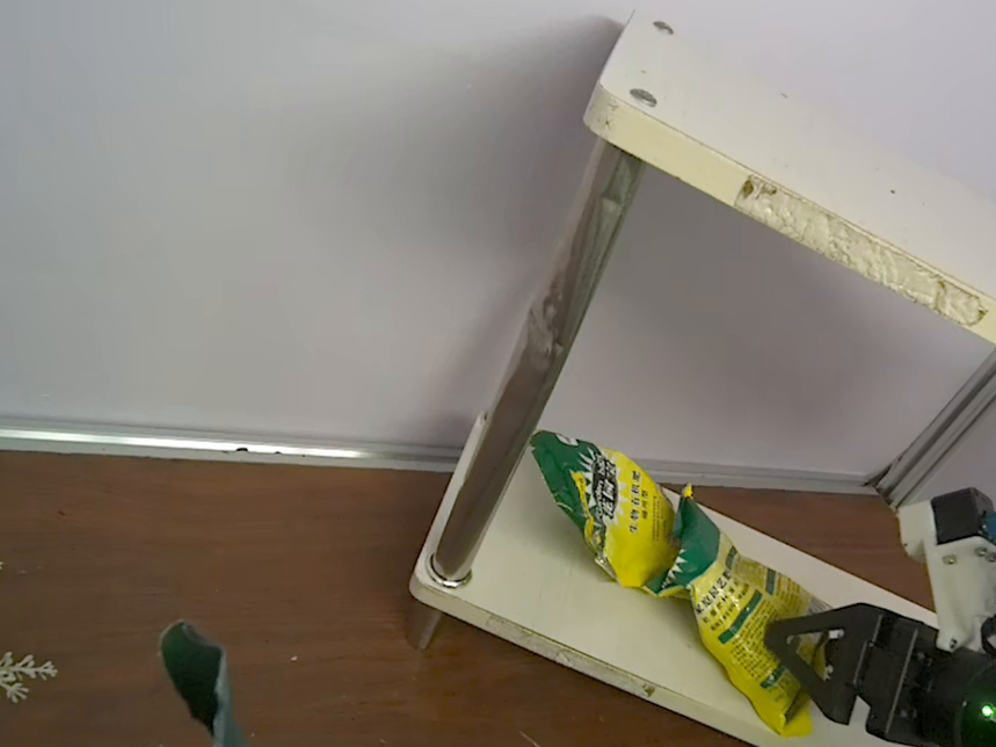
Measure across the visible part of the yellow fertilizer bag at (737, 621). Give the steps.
Real size ≈ 7.0 cm
Edge pixels: (711, 652), (779, 574)
Apparent size = √((779 − 711)² + (652 − 574)²) = 103 px
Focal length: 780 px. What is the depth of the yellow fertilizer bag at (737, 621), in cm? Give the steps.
Depth = focal length × real size / apparent size = 780 × 7.0 / 103 = 53.0 cm
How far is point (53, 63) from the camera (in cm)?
40.3
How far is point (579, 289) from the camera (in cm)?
39.5
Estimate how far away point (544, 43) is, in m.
0.47
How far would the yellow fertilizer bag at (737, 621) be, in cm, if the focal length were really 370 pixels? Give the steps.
Depth = focal length × real size / apparent size = 370 × 7.0 / 103 = 25.1 cm
